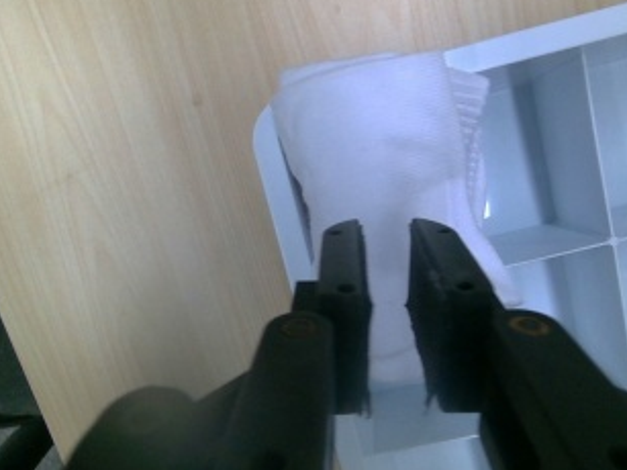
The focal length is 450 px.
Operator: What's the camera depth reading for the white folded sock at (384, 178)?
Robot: About 13.1 cm.
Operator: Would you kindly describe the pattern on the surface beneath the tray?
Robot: Light wood grain
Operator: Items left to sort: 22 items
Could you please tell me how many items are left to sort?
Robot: 22 items
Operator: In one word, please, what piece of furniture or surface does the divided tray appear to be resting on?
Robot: Table
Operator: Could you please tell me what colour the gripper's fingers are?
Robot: The gripper's fingers are black.
